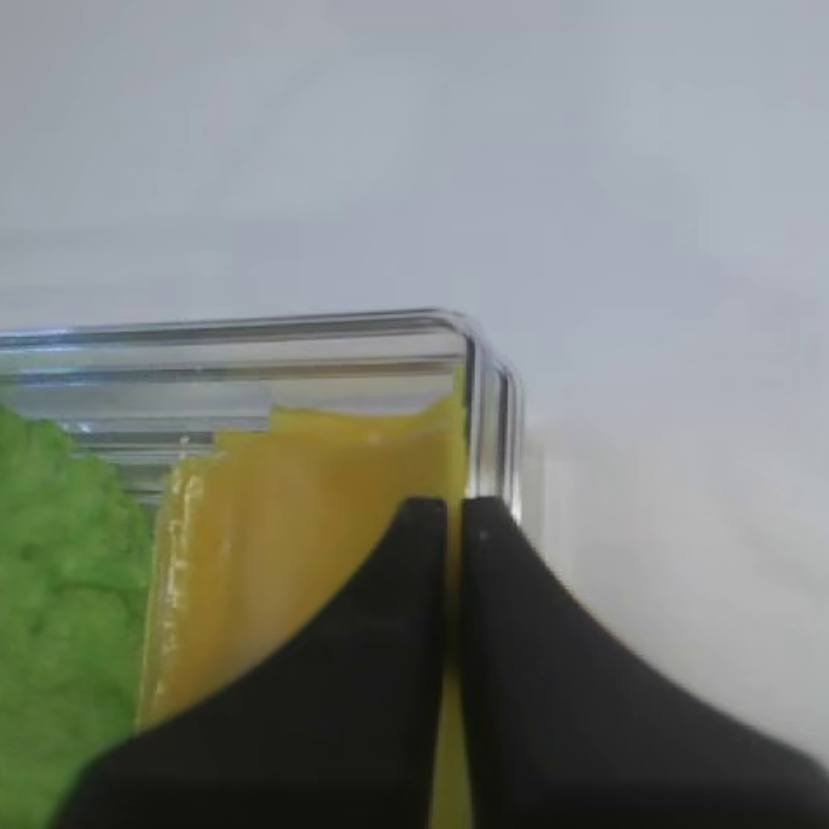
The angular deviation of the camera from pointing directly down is 25 deg.
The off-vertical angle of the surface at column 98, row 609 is 81 deg.
